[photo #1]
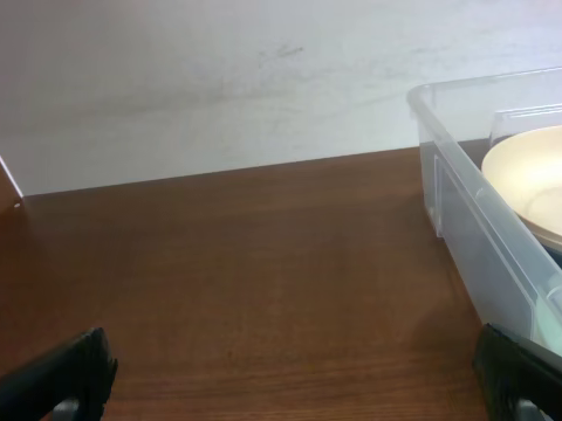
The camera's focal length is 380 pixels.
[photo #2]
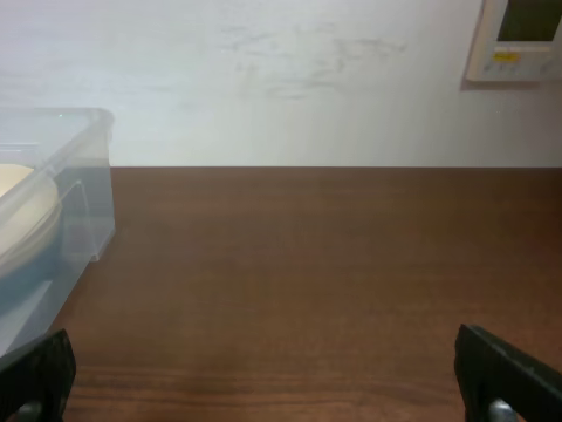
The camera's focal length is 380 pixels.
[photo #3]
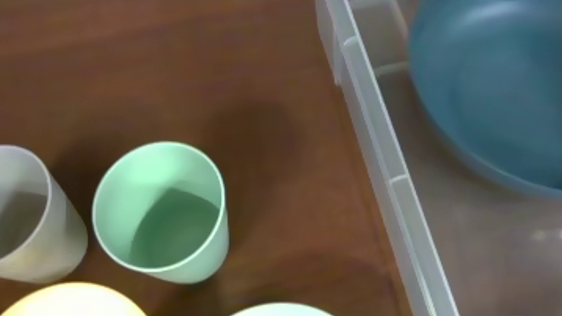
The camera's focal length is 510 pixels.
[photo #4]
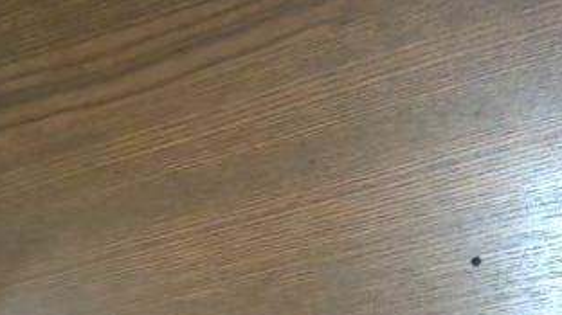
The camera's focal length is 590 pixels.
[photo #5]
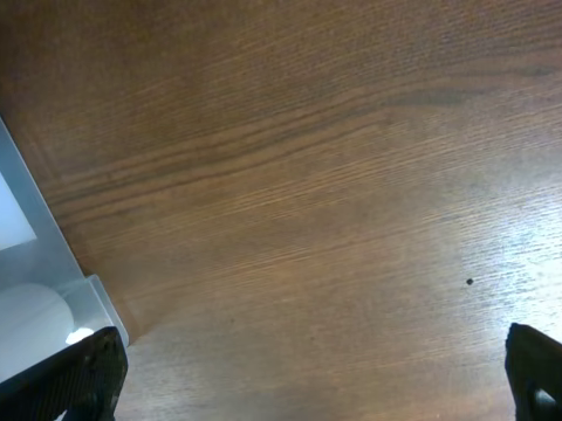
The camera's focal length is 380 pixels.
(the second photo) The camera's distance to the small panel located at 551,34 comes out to 55 centimetres.
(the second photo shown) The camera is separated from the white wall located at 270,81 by 56 centimetres.
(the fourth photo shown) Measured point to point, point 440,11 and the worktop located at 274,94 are 8 centimetres apart.
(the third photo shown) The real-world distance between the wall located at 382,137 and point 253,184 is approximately 16 centimetres.
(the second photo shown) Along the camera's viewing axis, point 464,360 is 9 centimetres out.
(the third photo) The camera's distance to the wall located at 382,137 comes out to 25 centimetres.
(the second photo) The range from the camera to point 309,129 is 60 centimetres.
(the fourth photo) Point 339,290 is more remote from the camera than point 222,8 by 4 centimetres.
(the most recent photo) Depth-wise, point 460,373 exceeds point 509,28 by 7 centimetres.
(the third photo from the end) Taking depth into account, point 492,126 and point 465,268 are 11 centimetres apart.
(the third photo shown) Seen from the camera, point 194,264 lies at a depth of 29 centimetres.
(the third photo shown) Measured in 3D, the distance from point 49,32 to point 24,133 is 10 centimetres.
